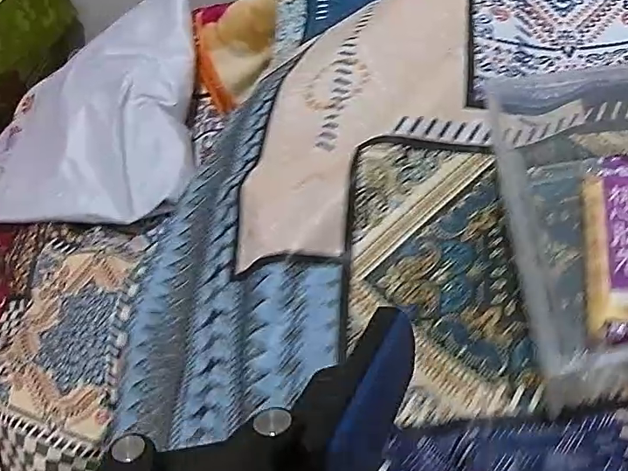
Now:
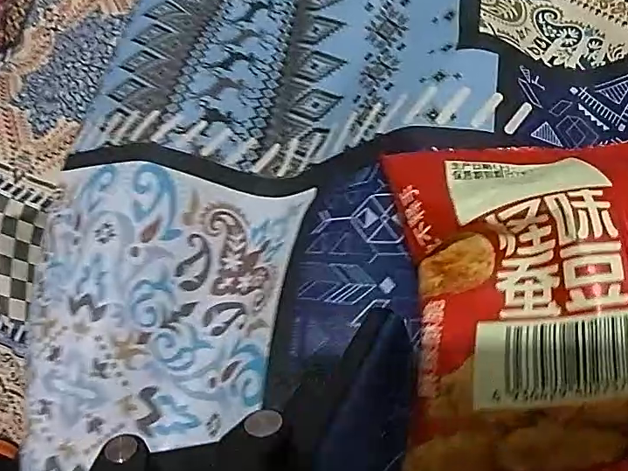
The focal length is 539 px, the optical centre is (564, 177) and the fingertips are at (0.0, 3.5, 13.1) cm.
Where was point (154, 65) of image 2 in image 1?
[151, 415]
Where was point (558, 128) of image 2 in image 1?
out of view
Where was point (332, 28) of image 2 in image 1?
[261, 399]
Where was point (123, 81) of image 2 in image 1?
[133, 424]
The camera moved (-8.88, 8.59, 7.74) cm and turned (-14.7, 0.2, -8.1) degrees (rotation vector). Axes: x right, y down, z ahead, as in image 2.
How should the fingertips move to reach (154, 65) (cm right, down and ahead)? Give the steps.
In image 1: (151, 415)
Lens distortion: too large to triangulate
Depth by eye ≈ 16.4 cm
Right of the camera ≈ -16.3 cm
Down from the camera ≈ -4.4 cm
From the fingertips = (right, down, depth) - fingertips = (-16.3, -4.4, 16.4) - (0.0, 3.5, 13.1) = (-16.3, -7.9, 3.3) cm
Between the fingers? no
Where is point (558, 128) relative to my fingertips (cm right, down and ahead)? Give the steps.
In image 1: out of view, so can't triangulate
Depth by eye ≈ 17.0 cm
Right of the camera = (x - centre x) · depth / focal length = (558 - 564) · 17.0 / 539 = -0.2 cm
Down from the camera = (y - centre y) · depth / focal length = (128 - 177) · 17.0 / 539 = -1.5 cm
From the fingertips = (right, down, depth) - fingertips = (-0.2, -1.5, 17.0) - (0.0, 3.5, 13.1) = (-0.2, -5.0, 3.9) cm
Between the fingers? no
